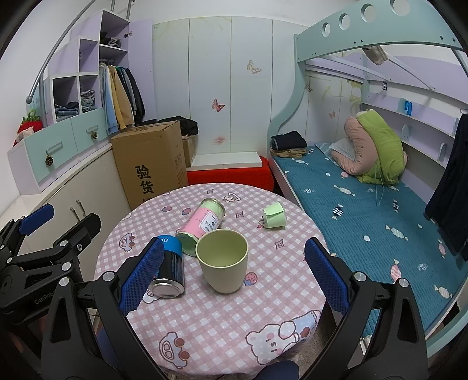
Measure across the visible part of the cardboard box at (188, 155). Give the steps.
Actual span ≈ 27.6 cm
Edge pixels: (188, 136), (188, 167)
Apparent span = 167 - 136 = 31 px
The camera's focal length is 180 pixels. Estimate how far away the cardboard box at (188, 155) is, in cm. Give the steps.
Depth = focal length × actual span / apparent span = 180 × 27.6 / 31 = 160.3 cm
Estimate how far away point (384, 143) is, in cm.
102.8
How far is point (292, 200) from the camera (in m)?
1.181
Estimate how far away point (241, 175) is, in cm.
157.1
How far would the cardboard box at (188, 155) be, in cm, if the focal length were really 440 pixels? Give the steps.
Depth = focal length × actual span / apparent span = 440 × 27.6 / 31 = 391.7 cm
